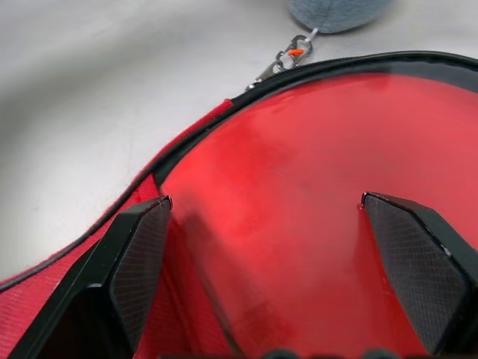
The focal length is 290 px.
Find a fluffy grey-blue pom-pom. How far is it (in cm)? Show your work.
Pixel: (327, 15)
Opposite edges: (294, 16), (377, 16)
Apparent span = 377 − 294 = 83 px
Actual span ≈ 4.7 cm
Depth = focal length × actual span / apparent span = 290 × 4.7 / 83 = 16.4 cm
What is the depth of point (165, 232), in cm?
9.5
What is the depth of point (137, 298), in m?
0.071
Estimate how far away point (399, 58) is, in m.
0.140
